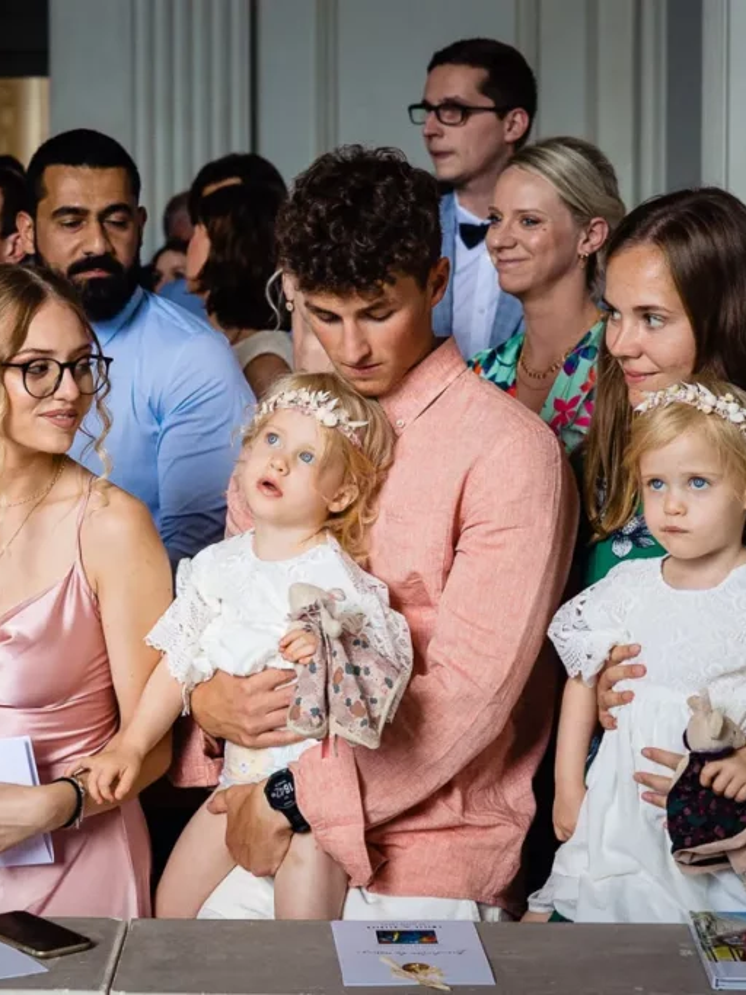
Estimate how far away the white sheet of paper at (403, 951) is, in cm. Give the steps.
Edge pixels: (337, 956), (487, 957)
Actual size ≈ 20.5 cm
Size in the image = √((487 - 337)² + (957 - 956)²) = 150 px
Focal length ≈ 1740 px
Distance = focal length × actual size / size in the image = 1740 × 20.5 / 150 = 237.8 cm
